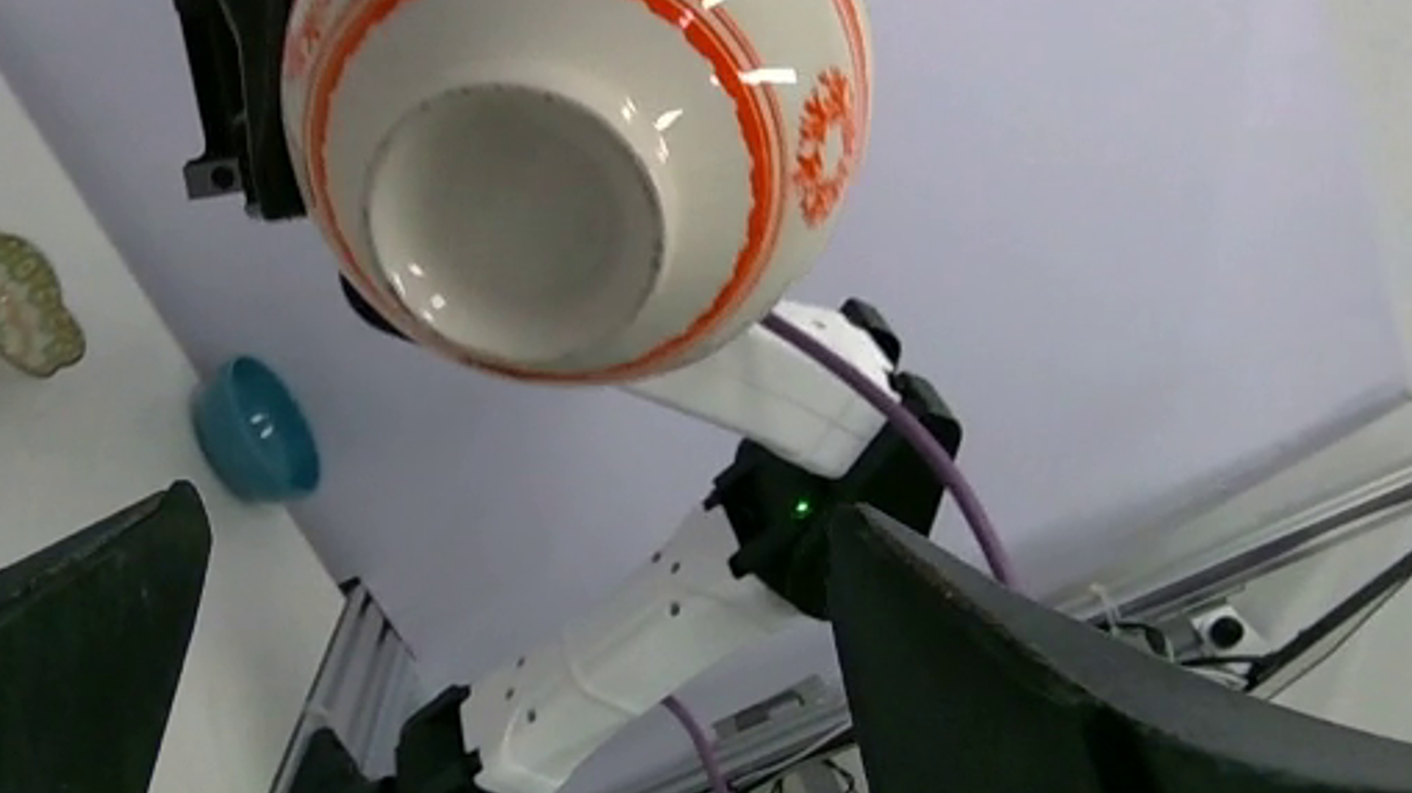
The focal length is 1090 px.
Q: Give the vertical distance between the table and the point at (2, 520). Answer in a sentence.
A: Its height is 0.0 cm.
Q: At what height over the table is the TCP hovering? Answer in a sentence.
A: The drop is 32.5 cm.
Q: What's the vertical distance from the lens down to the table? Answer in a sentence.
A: The camera is at 36.1 cm.
